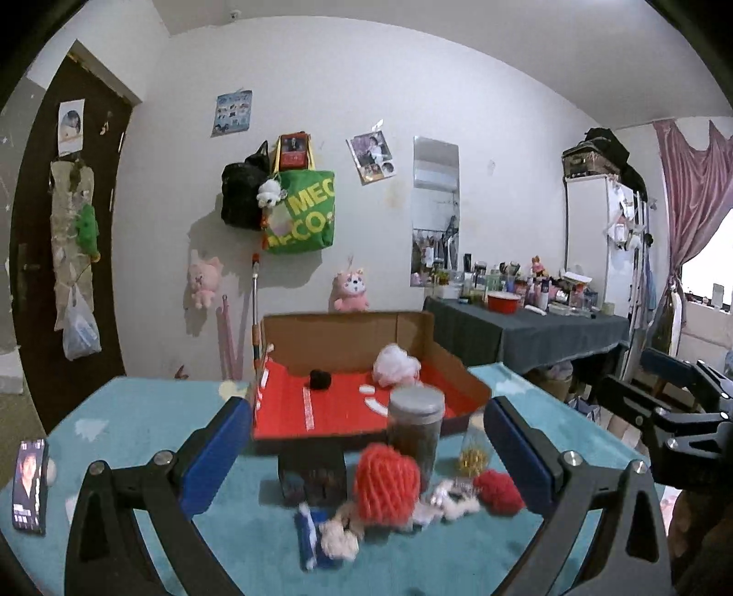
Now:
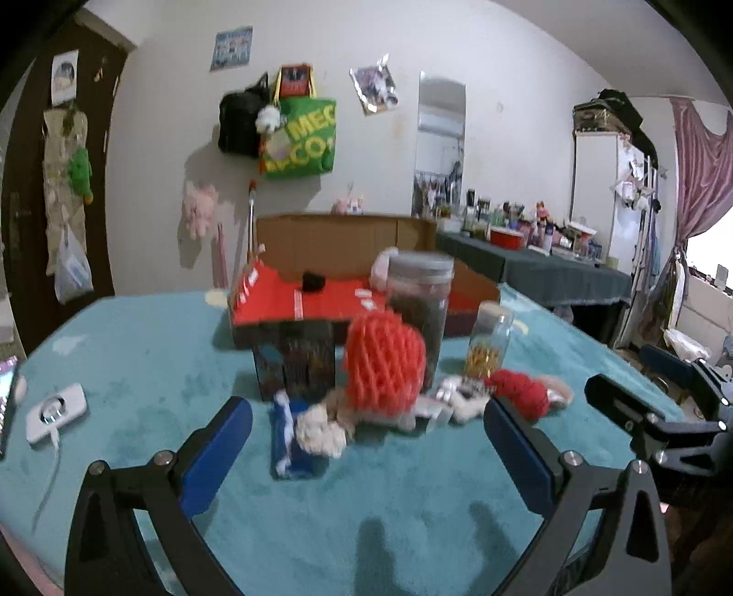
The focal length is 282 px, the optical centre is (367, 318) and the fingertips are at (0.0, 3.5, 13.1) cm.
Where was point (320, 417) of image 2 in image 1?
[339, 534]
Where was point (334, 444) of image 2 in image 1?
[350, 551]
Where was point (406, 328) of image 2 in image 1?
[403, 461]
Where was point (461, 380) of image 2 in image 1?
[452, 484]
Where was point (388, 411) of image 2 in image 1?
[390, 523]
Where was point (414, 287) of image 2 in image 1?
[410, 427]
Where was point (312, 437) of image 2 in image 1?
[333, 547]
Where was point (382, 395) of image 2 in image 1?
[385, 514]
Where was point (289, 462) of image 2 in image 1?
[316, 561]
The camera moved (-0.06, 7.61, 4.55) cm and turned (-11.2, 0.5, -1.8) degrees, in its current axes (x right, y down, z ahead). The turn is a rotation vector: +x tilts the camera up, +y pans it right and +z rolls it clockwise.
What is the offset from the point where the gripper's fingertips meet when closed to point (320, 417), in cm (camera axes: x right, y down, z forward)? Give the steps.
In image 1: (339, 534)
Lens distortion: too large to triangulate
Depth by eye ≈ 16.8 cm
Right of the camera ≈ -2.9 cm
Down from the camera ≈ 6.3 cm
Offset = (right, down, depth) − fingertips = (-2.9, 6.3, 16.8) − (0.0, 3.5, 13.1) = (-2.9, 2.8, 3.7) cm
Between the fingers? no
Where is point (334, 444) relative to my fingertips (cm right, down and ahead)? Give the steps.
In image 1: (350, 551)
Lens distortion: too large to triangulate
Depth by eye ≈ 16.4 cm
Right of the camera ≈ -2.1 cm
Down from the camera ≈ 8.0 cm
Offset = (right, down, depth) − fingertips = (-2.1, 8.0, 16.4) − (0.0, 3.5, 13.1) = (-2.1, 4.5, 3.3) cm
Between the fingers? no
